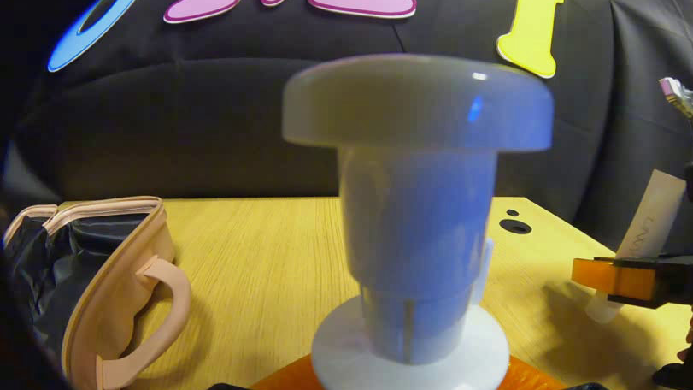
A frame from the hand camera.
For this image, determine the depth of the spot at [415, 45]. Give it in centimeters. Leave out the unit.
34.8
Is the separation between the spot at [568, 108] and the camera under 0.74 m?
Yes
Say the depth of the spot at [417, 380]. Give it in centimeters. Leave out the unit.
5.7
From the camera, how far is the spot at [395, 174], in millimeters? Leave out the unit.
44
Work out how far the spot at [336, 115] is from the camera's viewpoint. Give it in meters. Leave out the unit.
0.043
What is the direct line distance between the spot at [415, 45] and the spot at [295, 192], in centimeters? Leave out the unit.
32.5
